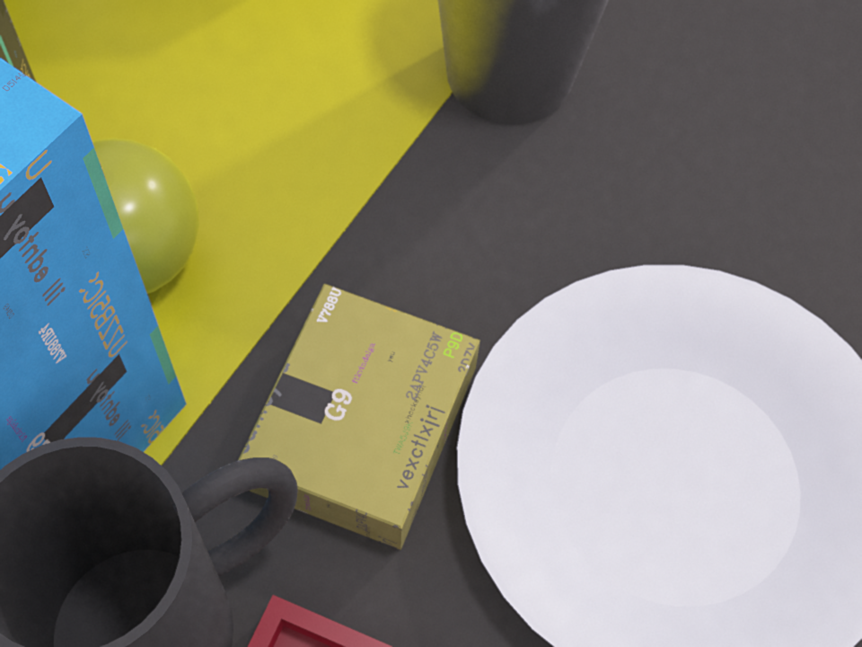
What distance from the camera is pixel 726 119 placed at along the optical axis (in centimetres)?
57.9

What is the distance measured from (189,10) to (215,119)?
6.4cm

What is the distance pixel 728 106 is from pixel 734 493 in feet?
0.616

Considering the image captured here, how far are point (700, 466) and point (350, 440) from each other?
13.9 cm

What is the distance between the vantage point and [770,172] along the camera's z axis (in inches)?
22.33

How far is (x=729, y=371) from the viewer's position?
0.516m

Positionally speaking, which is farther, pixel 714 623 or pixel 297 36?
pixel 297 36

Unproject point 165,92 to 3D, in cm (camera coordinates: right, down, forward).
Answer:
(-12.0, -10.4, 57.5)

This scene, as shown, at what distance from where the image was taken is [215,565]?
44.8 cm

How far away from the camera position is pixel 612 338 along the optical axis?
0.516 metres

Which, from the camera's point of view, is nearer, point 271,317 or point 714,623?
point 714,623

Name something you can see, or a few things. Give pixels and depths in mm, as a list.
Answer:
- mug [123,546]: 471 mm

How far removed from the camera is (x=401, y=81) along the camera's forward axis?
0.582 meters

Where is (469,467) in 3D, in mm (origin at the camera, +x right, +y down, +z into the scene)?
(14, 54, 477)

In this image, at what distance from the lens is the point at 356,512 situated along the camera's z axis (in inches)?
18.28

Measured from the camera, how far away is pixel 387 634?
0.471 metres

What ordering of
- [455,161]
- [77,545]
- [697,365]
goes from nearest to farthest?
[77,545], [697,365], [455,161]

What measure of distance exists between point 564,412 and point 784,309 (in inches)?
3.85
